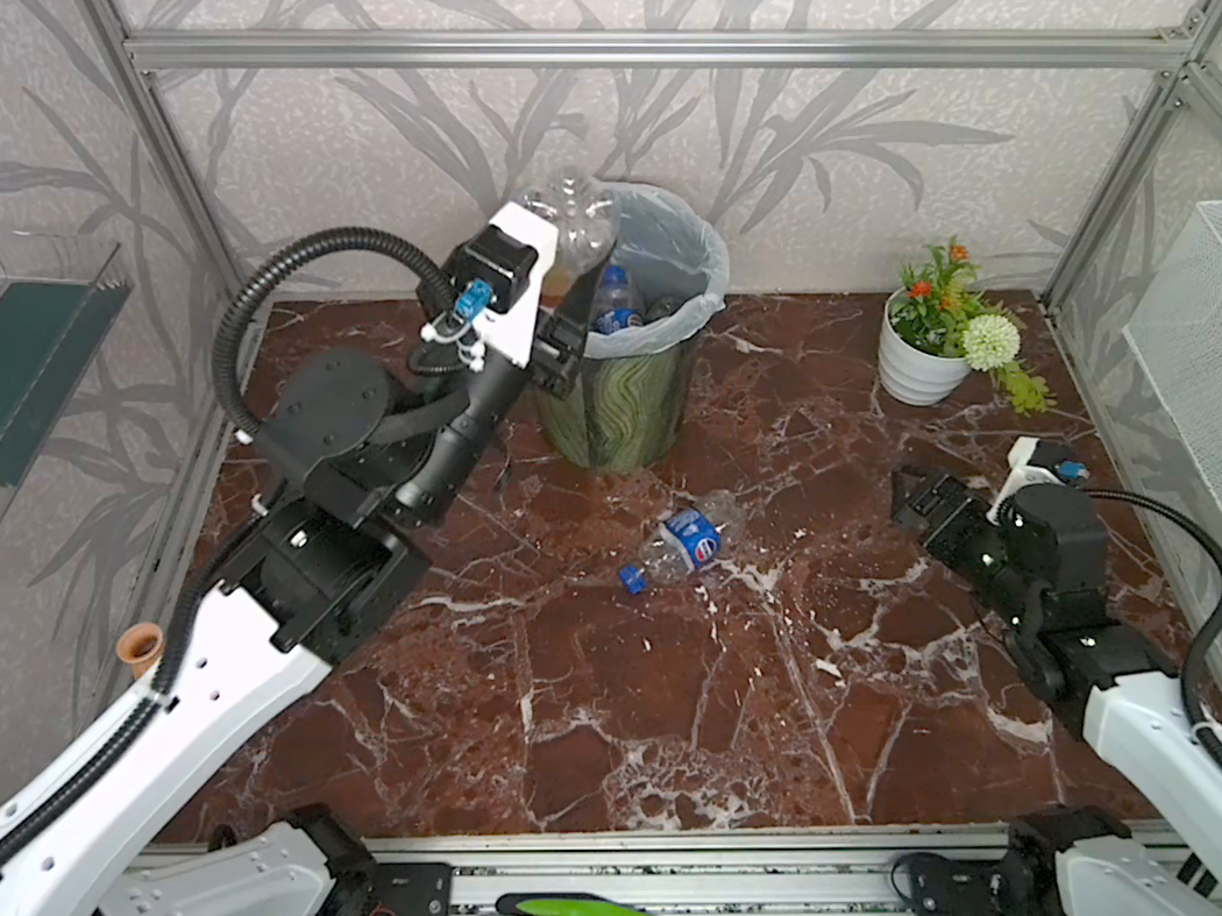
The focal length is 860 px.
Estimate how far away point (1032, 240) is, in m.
1.206
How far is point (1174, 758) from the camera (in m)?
0.521
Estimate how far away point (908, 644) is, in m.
0.907
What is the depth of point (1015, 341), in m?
0.979
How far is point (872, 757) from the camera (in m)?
0.838
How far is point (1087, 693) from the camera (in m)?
0.581
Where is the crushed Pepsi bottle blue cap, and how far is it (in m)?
(690, 539), 0.941 m
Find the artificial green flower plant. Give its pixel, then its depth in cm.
(943, 303), 100.9 cm
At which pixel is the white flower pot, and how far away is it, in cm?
(916, 375), 105.3 cm
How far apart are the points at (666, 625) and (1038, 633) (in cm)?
39.2
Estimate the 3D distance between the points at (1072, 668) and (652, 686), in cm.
41.5
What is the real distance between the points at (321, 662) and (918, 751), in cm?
63.8
